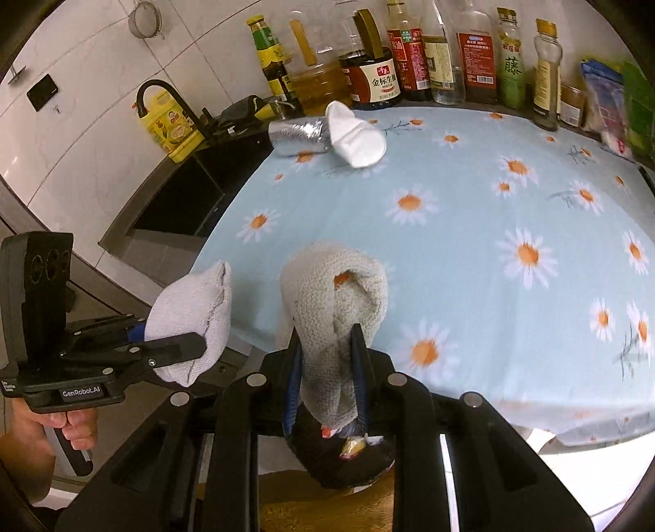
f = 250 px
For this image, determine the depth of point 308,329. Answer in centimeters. About 10 cm
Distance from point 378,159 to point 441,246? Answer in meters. About 0.14 m
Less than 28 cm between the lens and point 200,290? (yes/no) Yes
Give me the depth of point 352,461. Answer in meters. About 0.45 m
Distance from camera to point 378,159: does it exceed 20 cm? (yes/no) Yes
